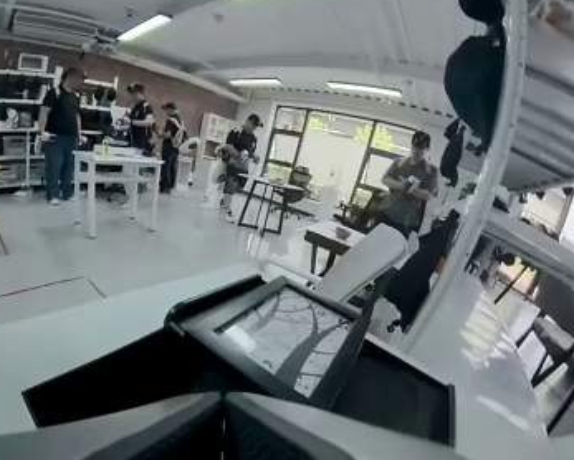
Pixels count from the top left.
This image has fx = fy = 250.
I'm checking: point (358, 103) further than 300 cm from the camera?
Yes.
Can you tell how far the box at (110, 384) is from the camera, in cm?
13.4
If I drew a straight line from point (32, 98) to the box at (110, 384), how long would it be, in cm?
454.7
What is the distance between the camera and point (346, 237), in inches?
62.5
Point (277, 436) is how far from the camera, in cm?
6.3
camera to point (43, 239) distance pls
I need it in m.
1.650
